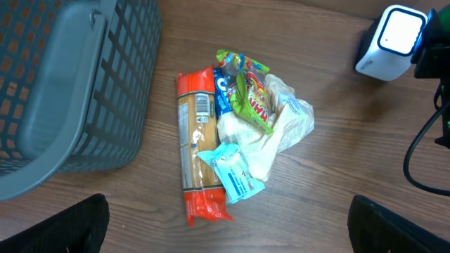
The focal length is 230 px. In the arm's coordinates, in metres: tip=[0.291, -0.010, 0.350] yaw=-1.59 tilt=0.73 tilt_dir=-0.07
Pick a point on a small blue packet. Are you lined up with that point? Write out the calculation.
Small blue packet: at (226, 159)
Spot straight below the gripper: (216, 194)
Error right in the picture ≈ 0.015 m
Error up in the picture ≈ 0.058 m
Picture right, in the arm's axes = (cos(yaw), sin(yaw)) = (cos(-1.59), sin(-1.59)) = (-0.019, -1.000)
Picture up, in the arm's axes = (-sin(yaw), cos(yaw)) = (1.000, -0.019)
Move = error right × picture right + error up × picture up = 0.015 × (-0.019, -1.000) + 0.058 × (1.000, -0.019) = (0.058, -0.016) m
Goal = tip + move = (0.291, -0.010) + (0.058, -0.016) = (0.349, -0.026) m
Distance to move = √(0.058² + (-0.016)²) = 0.060 m
Lined up (within 0.02 m)? 0.060 ≥ 0.02, so no
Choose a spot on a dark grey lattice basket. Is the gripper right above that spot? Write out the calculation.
Dark grey lattice basket: at (69, 128)
Spot straight below the gripper: (216, 194)
Error right in the picture ≈ -0.140 m
Error up in the picture ≈ 0.060 m
Picture right, in the arm's axes = (cos(yaw), sin(yaw)) = (cos(-1.59), sin(-1.59)) = (-0.019, -1.000)
Picture up, in the arm's axes = (-sin(yaw), cos(yaw)) = (1.000, -0.019)
Move = error right × picture right + error up × picture up = -0.140 × (-0.019, -1.000) + 0.060 × (1.000, -0.019) = (0.063, 0.139) m
Goal = tip + move = (0.291, -0.010) + (0.063, 0.139) = (0.354, 0.129) m
Distance to move = √(0.063² + 0.139²) = 0.153 m
Lined up (within 0.02 m)? 0.153 ≥ 0.02, so no
